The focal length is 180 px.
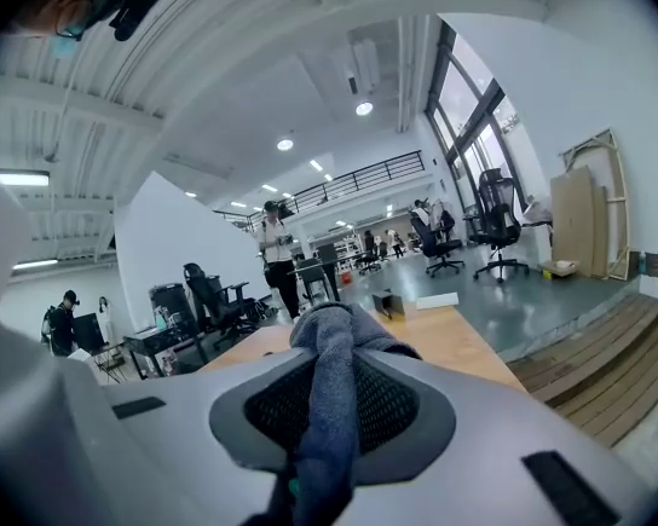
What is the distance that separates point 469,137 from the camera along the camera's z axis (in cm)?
285.9

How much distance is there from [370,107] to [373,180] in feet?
8.153

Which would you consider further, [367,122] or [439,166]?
[367,122]

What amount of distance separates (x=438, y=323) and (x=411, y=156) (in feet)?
22.955

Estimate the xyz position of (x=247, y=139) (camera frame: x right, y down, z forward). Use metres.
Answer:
(-2.621, -3.897, 4.902)

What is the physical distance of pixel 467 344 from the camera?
0.363 metres

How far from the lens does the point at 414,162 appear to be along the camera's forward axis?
5.607 m

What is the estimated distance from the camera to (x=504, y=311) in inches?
43.43

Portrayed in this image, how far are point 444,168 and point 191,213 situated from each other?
676.6 cm

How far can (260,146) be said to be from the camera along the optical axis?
17.616ft

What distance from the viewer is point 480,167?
2995 mm

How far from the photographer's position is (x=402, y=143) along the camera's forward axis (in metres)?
5.594

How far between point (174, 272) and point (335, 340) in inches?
151.73

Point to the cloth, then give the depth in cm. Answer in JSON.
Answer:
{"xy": [328, 379], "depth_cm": 8.5}

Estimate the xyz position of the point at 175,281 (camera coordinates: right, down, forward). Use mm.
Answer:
(-2727, 326, 2732)

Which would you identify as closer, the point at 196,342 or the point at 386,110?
the point at 196,342

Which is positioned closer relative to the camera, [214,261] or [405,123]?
[214,261]

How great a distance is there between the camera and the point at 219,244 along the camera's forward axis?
13.632 ft
